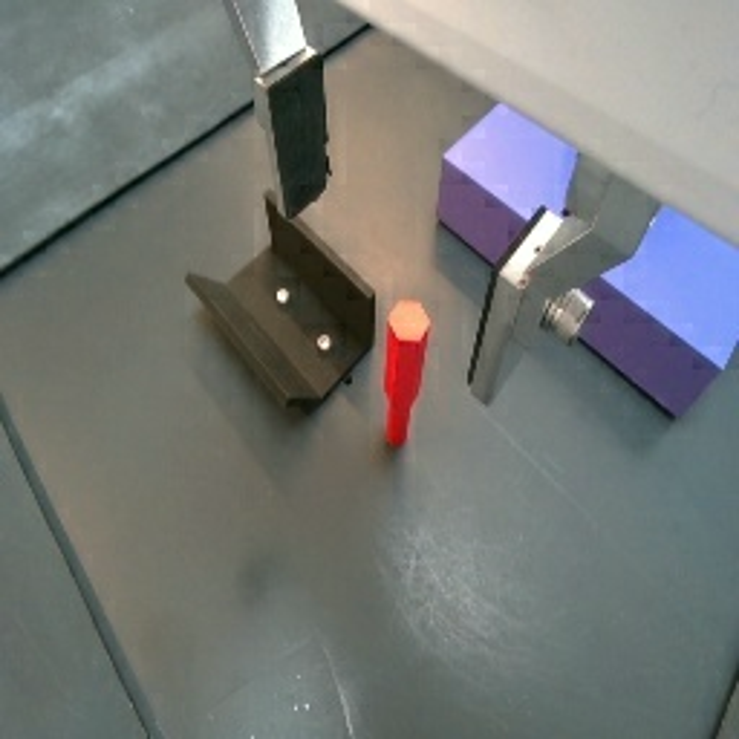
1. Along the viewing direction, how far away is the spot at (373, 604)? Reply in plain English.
Looks like 10.9 in.
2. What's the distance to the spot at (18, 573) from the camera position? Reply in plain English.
10.5 in or so.
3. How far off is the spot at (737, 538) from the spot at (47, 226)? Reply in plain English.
That's roughly 22.5 in.
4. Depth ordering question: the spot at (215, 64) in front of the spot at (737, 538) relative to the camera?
no
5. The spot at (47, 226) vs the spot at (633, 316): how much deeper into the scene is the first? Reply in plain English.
About 3.6 in further away.
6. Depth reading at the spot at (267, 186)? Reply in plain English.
That's 17.3 in.
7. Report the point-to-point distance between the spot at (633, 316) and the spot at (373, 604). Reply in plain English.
Somewhere around 9.1 in.
